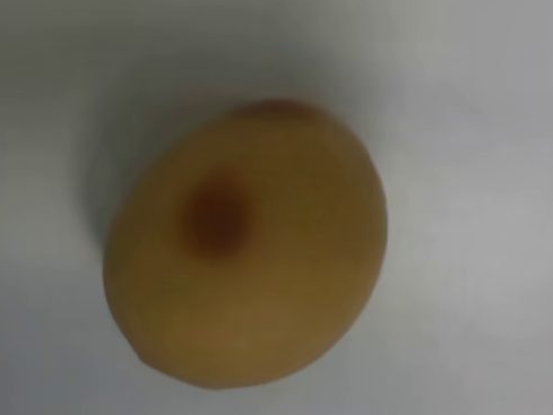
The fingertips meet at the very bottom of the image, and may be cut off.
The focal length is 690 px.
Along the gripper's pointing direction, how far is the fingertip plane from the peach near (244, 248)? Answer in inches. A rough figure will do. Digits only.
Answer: 1
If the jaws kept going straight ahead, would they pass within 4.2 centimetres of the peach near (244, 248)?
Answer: Yes
